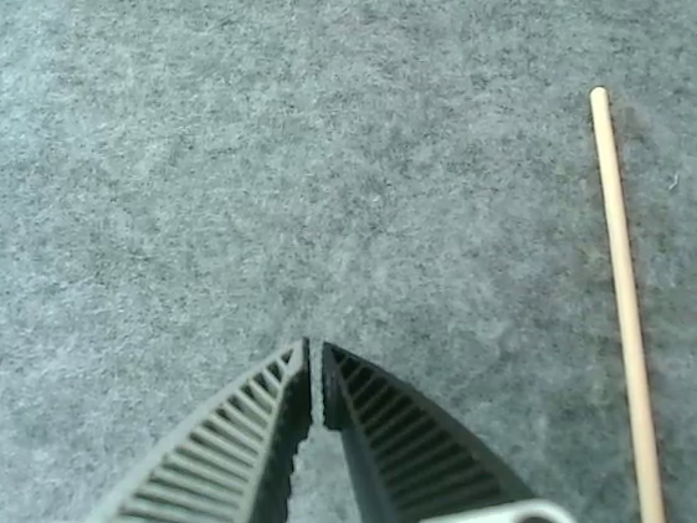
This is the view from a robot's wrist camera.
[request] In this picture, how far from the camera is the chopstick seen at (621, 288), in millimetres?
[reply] Depth: 174 millimetres.
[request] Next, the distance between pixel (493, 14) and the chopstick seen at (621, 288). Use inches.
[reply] I'd say 4.5 inches.
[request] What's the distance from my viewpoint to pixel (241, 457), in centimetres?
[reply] Approximately 9.3 centimetres.
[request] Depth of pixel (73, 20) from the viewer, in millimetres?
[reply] Its depth is about 225 millimetres.
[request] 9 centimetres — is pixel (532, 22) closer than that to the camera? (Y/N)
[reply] N
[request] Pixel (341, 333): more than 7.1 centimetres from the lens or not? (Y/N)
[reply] Y
